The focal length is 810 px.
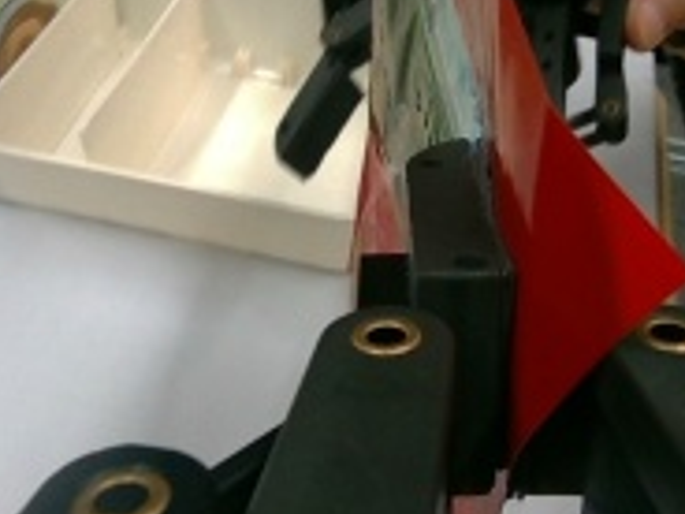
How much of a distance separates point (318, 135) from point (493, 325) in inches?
8.02

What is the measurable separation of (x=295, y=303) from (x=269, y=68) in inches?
6.12

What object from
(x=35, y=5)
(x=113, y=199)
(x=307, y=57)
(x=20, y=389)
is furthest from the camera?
(x=307, y=57)

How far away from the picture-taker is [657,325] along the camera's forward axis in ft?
0.25

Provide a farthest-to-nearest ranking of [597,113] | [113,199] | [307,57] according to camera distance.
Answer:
[307,57]
[113,199]
[597,113]

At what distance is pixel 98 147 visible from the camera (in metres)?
0.38

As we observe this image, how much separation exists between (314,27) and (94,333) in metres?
0.20

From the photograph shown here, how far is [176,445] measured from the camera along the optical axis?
13.35 inches

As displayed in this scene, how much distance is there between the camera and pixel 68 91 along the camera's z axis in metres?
0.42

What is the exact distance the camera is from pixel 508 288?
0.279ft

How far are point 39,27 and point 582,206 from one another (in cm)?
39.7

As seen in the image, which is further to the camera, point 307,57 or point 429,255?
point 307,57

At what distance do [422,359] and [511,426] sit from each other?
2.0 centimetres

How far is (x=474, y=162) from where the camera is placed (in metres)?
0.11

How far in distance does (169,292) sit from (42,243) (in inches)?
2.69

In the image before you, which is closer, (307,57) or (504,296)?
(504,296)

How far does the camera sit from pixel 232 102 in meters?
0.46

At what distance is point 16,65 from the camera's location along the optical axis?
383 mm

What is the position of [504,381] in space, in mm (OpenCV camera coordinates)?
(18, 14, 87)

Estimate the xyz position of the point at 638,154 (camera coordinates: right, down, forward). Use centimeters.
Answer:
(17.1, -5.9, 44.9)

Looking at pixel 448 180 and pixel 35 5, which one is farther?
pixel 35 5

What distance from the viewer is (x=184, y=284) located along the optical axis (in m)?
0.39

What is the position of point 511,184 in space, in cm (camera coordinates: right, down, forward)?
(1.9, -0.8, 9.1)
